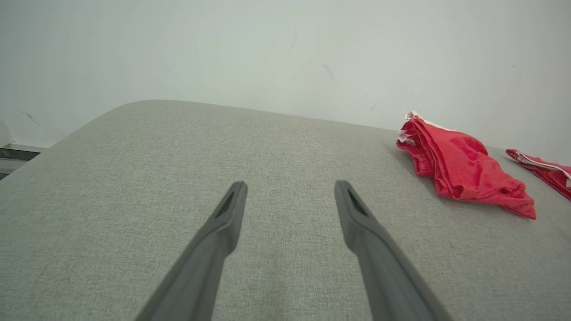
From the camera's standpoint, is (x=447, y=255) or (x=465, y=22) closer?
(x=447, y=255)

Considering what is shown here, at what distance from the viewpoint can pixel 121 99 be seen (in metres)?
0.629

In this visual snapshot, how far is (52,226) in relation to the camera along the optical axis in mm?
176

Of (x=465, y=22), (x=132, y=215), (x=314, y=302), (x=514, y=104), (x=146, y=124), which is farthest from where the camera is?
(x=514, y=104)

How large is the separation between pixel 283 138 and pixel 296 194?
125 mm

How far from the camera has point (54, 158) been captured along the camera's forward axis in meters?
0.258

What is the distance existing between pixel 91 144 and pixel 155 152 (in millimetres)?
96

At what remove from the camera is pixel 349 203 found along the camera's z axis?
0.085m

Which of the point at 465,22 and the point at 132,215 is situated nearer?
the point at 132,215

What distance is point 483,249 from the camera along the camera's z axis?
21.9 cm

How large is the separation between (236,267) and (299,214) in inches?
3.07

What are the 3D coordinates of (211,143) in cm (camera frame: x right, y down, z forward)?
(-10.1, -1.4, 31.0)

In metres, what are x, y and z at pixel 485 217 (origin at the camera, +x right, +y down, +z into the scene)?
(0.248, 0.078, 0.256)

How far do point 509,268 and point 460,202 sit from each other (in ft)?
0.278

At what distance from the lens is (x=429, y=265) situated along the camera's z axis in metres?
0.196

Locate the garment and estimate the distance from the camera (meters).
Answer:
(464,171), 0.264 meters

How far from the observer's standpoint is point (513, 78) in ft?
1.972

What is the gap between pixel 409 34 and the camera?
1.768 feet
